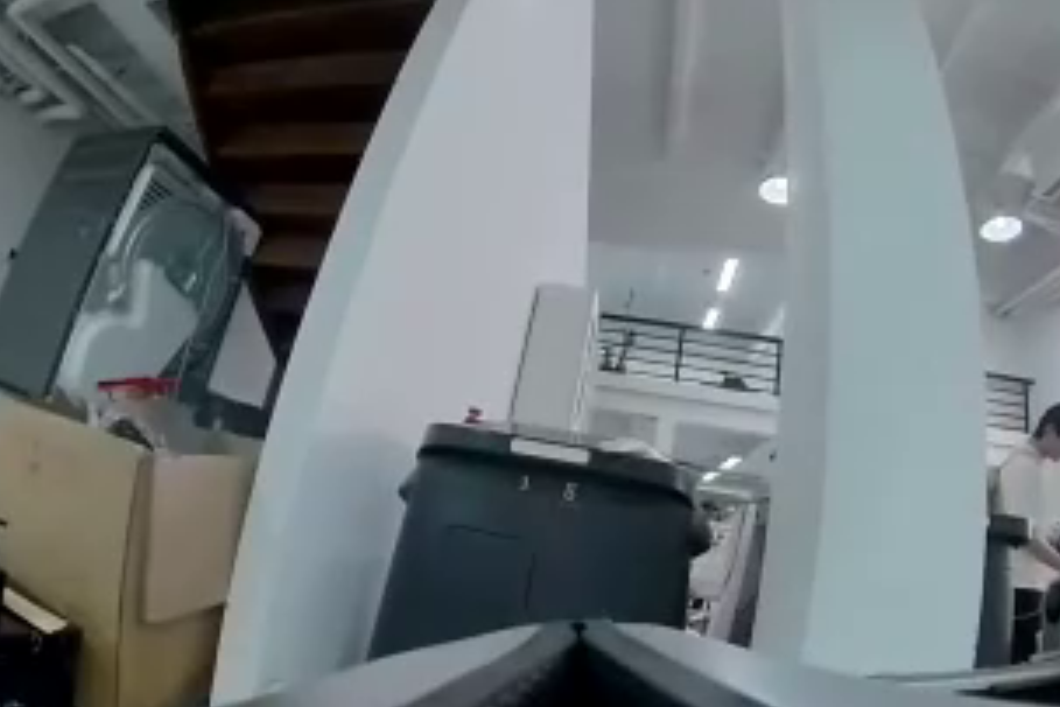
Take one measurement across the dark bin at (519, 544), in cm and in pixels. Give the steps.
True span ≈ 52.0 cm
Opposite edges: (397, 540), (690, 540)
Apparent span = 690 − 397 = 293 px
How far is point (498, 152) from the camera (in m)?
1.617
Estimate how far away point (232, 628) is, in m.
0.769
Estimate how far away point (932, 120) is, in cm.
67.4
